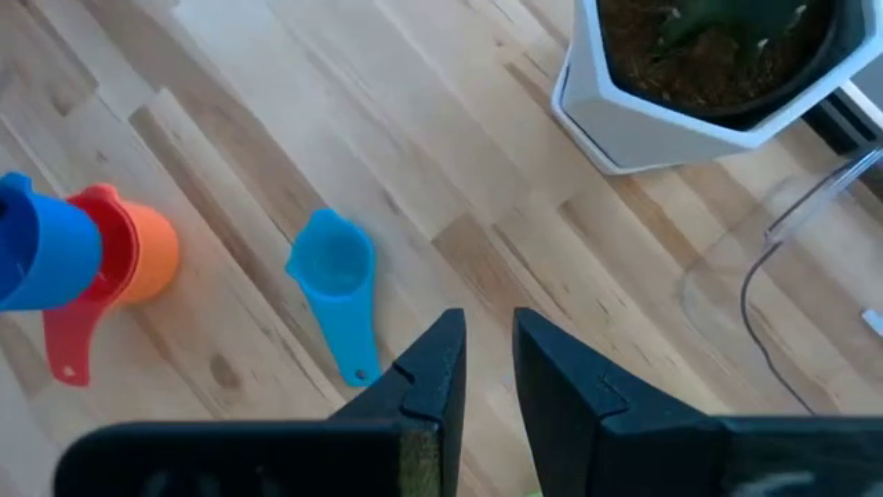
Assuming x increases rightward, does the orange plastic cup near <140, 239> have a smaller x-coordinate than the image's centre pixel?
yes
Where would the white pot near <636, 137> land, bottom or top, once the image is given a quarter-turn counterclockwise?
top
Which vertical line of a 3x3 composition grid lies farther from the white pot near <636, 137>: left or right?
left
